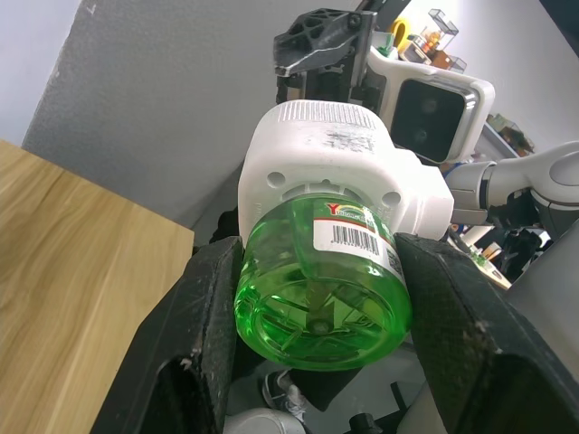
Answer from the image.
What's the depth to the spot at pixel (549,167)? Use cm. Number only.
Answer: 27.3
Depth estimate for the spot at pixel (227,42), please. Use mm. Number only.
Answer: 649
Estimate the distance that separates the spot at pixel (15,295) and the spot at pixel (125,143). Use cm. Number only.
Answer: 47.7
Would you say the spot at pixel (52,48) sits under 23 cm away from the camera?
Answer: No
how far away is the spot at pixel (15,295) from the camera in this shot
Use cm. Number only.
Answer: 33.2
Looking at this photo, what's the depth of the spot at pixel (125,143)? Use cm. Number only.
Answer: 74.2
